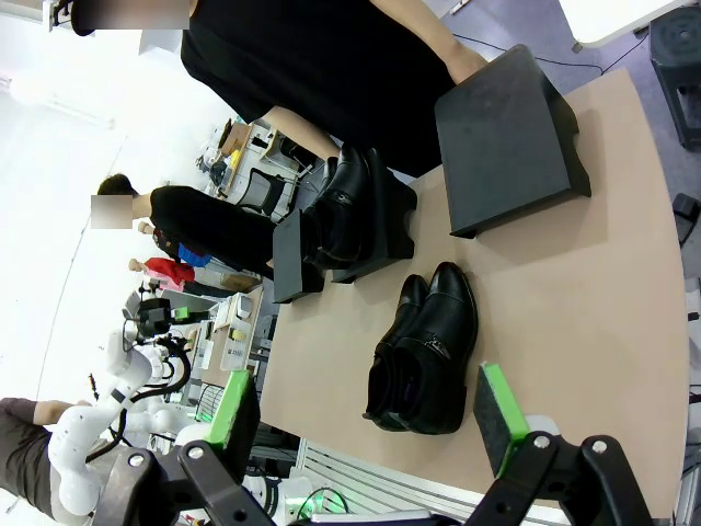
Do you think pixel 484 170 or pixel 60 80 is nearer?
pixel 484 170

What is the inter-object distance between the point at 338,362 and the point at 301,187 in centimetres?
378.8

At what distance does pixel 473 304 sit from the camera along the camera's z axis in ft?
1.92

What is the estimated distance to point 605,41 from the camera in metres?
0.46

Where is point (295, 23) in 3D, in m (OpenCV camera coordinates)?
(-0.113, -0.499, 0.690)

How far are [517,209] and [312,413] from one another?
2.203 feet

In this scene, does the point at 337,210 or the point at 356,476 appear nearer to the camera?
the point at 337,210

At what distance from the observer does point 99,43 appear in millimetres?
3077

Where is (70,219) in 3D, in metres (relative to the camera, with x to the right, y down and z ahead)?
(-3.341, -0.610, 3.884)

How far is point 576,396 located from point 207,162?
4.85 m

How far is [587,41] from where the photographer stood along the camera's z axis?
48.5 centimetres

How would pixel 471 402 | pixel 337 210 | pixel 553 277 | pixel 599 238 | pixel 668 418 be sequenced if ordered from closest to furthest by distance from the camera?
1. pixel 668 418
2. pixel 599 238
3. pixel 553 277
4. pixel 471 402
5. pixel 337 210

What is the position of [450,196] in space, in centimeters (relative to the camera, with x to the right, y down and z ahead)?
(15.6, -11.7, 60.5)

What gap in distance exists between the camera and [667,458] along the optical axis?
0.27 m

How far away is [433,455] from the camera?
556 mm

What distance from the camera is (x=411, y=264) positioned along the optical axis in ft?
2.54

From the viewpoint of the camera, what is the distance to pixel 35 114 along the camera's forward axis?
11.584ft

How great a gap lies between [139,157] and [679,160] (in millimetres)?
5455

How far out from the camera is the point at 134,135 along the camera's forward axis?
4.48 metres

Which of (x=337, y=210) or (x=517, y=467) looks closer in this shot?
(x=517, y=467)

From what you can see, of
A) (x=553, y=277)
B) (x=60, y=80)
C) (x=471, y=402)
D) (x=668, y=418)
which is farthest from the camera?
(x=60, y=80)

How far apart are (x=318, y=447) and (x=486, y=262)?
81.0 centimetres

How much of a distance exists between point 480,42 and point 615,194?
225.0 cm
